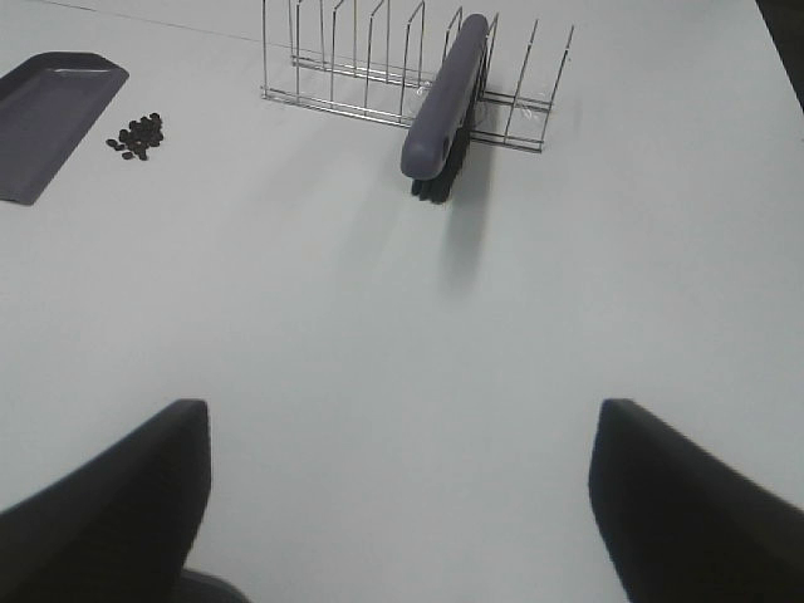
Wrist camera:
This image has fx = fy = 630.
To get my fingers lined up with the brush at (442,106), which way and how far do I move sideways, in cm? 3.6 cm to the right
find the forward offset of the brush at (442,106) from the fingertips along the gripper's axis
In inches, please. approximately 14.1 in
